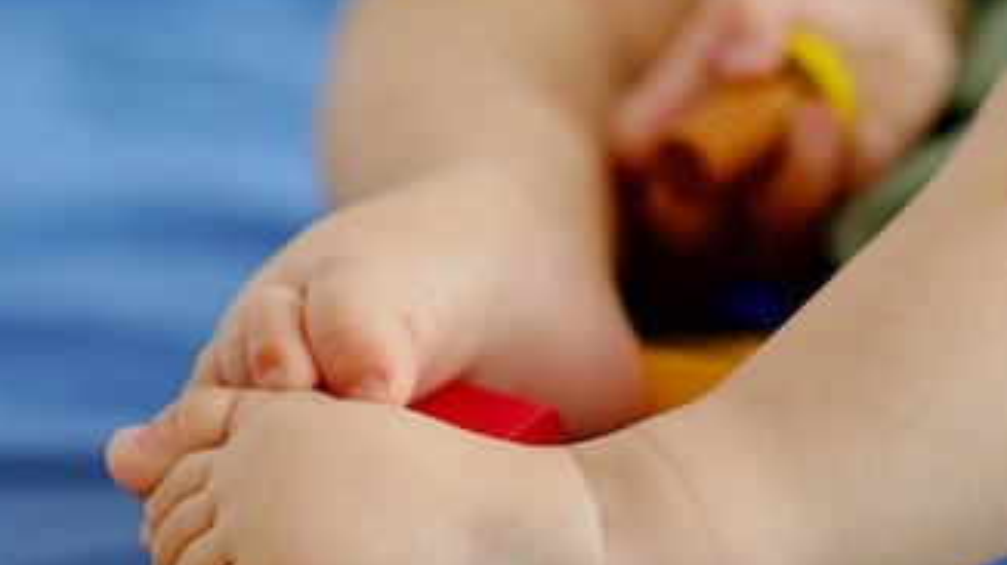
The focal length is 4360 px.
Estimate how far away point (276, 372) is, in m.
0.725
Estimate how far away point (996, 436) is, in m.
0.708
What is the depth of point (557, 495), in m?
0.690
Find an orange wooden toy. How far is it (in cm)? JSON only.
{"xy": [736, 140], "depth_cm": 86.1}
